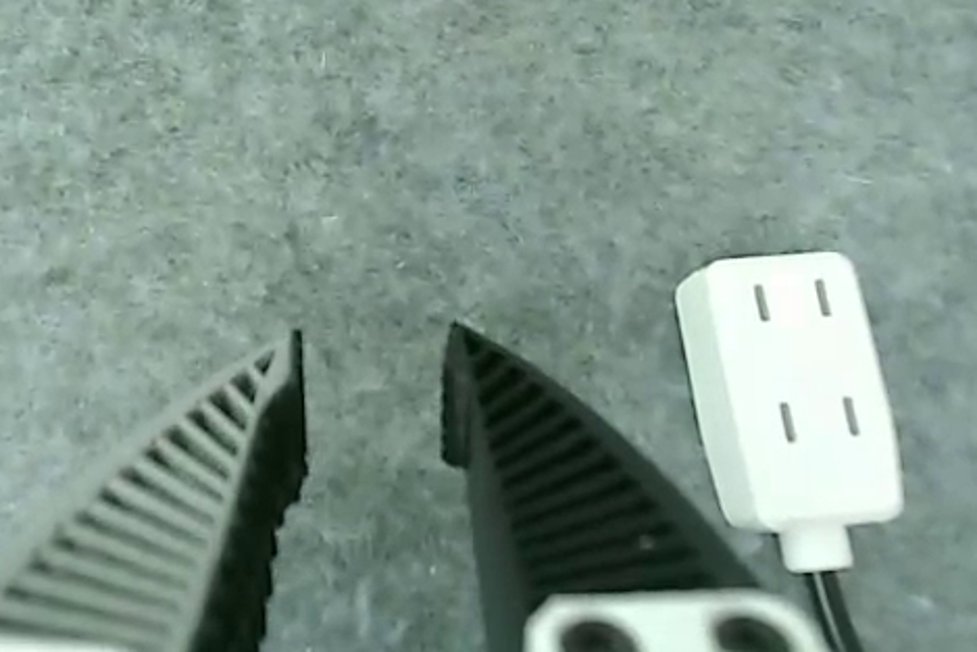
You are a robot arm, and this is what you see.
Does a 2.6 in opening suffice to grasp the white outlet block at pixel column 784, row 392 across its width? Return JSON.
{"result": true}

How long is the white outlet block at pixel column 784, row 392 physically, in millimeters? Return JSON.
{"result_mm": 56}

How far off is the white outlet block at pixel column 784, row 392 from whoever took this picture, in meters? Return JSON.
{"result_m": 0.170}

